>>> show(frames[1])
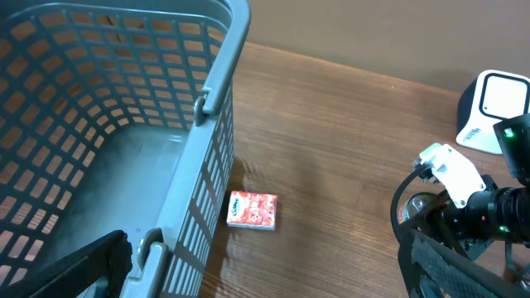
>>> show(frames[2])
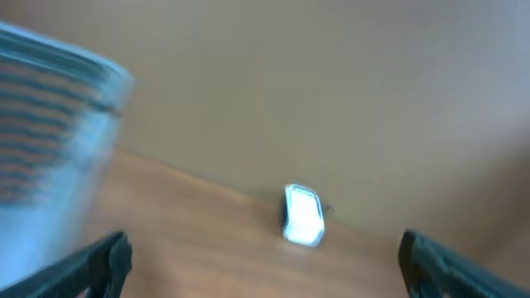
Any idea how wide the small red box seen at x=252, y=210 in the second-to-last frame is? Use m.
0.072m

